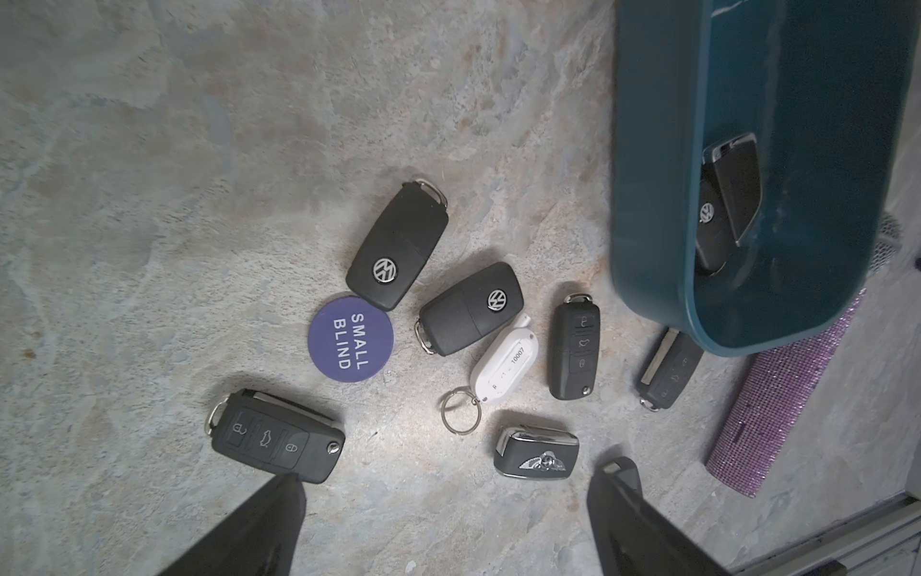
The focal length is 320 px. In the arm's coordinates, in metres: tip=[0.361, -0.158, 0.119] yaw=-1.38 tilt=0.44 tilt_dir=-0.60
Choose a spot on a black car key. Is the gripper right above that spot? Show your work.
Black car key: at (404, 234)
Where the gripper would land: (393, 361)
Offset right in the image ≈ 0.005 m
Offset up in the image ≈ 0.069 m
Image right, in the arm's axes = (cos(yaw), sin(yaw)) = (cos(-1.38), sin(-1.38)) = (0.190, -0.982)
Image up, in the arm's axes = (-sin(yaw), cos(yaw)) = (0.982, 0.190)
Move = offset right × image right + offset up × image up = 0.005 × (0.190, -0.982) + 0.069 × (0.982, 0.190) = (0.069, 0.008) m
Target = tip + move = (0.361, -0.158) + (0.069, 0.008) = (0.430, -0.150) m
Distance to move = √(0.069² + 0.008²) = 0.069 m
Lined up (within 0.02 m)? 0.069 ≥ 0.02, so no
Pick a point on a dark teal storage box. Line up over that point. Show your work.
Dark teal storage box: at (797, 73)
Where the gripper would land: (393, 361)
Offset right in the image ≈ 0.288 m
Offset up in the image ≈ 0.178 m
Image right, in the arm's axes = (cos(yaw), sin(yaw)) = (cos(-1.38), sin(-1.38)) = (0.190, -0.982)
Image up, in the arm's axes = (-sin(yaw), cos(yaw)) = (0.982, 0.190)
Move = offset right × image right + offset up × image up = 0.288 × (0.190, -0.982) + 0.178 × (0.982, 0.190) = (0.230, -0.249) m
Target = tip + move = (0.361, -0.158) + (0.230, -0.249) = (0.591, -0.407) m
Distance to move = √(0.230² + (-0.249)²) = 0.339 m
Lined up to begin with (within 0.02 m)? 0.339 ≥ 0.02, so no
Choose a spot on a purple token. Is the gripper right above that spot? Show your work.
Purple token: at (350, 337)
Where the gripper would land: (393, 361)
Offset right in the image ≈ -0.023 m
Offset up in the image ≈ 0.017 m
Image right, in the arm's axes = (cos(yaw), sin(yaw)) = (cos(-1.38), sin(-1.38)) = (0.190, -0.982)
Image up, in the arm's axes = (-sin(yaw), cos(yaw)) = (0.982, 0.190)
Move = offset right × image right + offset up × image up = -0.023 × (0.190, -0.982) + 0.017 × (0.982, 0.190) = (0.012, 0.026) m
Target = tip + move = (0.361, -0.158) + (0.012, 0.026) = (0.373, -0.132) m
Distance to move = √(0.012² + 0.026²) = 0.029 m
Lined up (within 0.02 m)? 0.029 ≥ 0.02, so no
